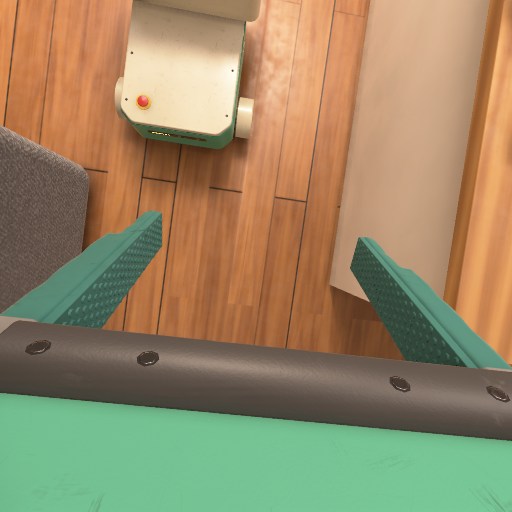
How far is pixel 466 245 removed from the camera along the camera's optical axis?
51.0 cm

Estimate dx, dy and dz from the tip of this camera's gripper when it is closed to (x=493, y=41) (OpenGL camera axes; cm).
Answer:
(38.7, 34.2, -30.2)

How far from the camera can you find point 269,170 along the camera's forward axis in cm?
123.4

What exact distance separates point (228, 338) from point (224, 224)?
457mm

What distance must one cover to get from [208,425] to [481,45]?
797 mm

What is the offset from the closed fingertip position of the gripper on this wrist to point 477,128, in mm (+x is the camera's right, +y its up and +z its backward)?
(368, 203, -311)

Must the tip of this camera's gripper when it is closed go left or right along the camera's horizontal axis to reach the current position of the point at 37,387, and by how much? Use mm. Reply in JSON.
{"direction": "left", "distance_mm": 44}

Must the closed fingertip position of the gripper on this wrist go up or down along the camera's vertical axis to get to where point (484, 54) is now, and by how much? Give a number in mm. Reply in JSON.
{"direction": "up", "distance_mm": 331}

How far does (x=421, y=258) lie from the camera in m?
0.674

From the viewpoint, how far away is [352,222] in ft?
3.623

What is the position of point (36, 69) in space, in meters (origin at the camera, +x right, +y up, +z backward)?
(-0.817, 0.694, -1.157)

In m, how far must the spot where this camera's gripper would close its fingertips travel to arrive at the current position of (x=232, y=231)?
1.033

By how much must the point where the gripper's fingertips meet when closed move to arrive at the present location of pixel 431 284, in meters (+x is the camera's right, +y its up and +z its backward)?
(0.353, -0.068, -0.422)

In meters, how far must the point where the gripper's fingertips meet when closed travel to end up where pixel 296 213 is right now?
1.065

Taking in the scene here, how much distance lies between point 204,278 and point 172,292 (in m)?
0.137

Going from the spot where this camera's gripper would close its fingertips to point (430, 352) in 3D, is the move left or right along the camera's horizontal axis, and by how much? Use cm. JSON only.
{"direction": "right", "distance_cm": 6.3}

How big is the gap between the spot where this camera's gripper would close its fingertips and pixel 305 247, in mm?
1068

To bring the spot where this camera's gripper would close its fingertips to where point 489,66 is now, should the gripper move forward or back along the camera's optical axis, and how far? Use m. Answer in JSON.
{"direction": "forward", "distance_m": 0.303}

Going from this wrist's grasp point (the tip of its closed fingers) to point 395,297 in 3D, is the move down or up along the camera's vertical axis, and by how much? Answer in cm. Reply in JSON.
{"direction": "down", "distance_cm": 3.0}

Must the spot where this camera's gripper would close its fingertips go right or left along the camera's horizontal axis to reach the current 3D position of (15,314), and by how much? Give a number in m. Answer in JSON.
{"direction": "left", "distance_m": 0.075}
